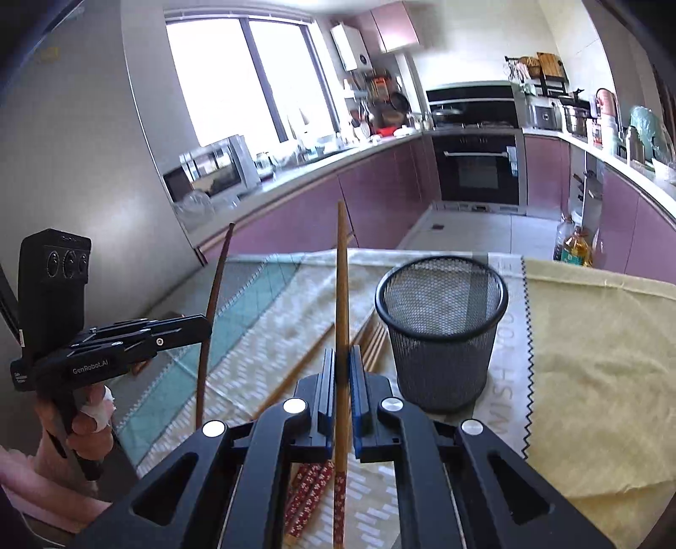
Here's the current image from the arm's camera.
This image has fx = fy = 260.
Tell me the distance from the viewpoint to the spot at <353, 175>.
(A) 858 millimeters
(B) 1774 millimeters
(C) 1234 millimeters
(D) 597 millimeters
C
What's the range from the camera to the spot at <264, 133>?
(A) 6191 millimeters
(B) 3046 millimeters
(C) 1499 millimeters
C
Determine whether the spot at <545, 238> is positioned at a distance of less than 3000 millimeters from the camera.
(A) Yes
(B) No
A
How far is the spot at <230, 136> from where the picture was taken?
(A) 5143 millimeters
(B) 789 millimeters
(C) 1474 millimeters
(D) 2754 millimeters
B
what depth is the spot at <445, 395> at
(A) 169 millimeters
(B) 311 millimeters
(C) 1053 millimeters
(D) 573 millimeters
A
